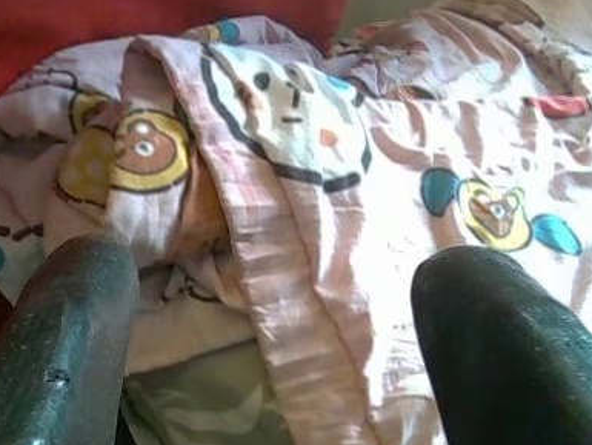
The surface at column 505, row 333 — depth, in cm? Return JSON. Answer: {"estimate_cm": 7.7}
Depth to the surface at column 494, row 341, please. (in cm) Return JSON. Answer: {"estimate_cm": 7.9}
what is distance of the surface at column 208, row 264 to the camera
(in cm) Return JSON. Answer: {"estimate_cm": 44.9}
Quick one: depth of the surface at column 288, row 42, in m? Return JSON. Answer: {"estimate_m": 0.816}
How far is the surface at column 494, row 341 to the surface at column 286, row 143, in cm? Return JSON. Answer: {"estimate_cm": 39.4}
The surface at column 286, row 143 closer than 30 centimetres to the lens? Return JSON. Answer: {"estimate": false}
